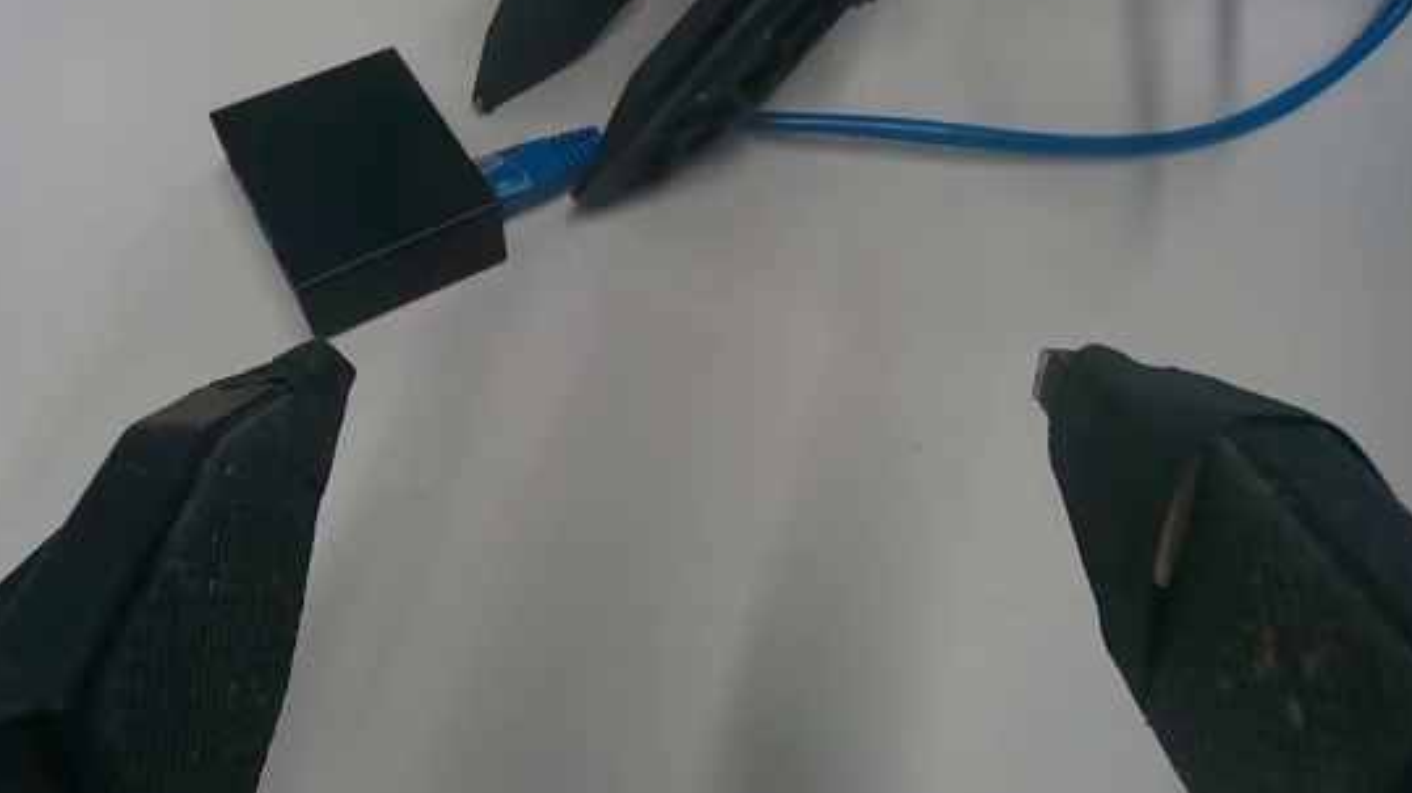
<question>Would the small black box make it through a 2 cm-wide passage? Yes or no?</question>
<answer>no</answer>
<question>Find the distance between the small black box and the camera. In cm, please.</question>
<answer>Approximately 20.8 cm.</answer>
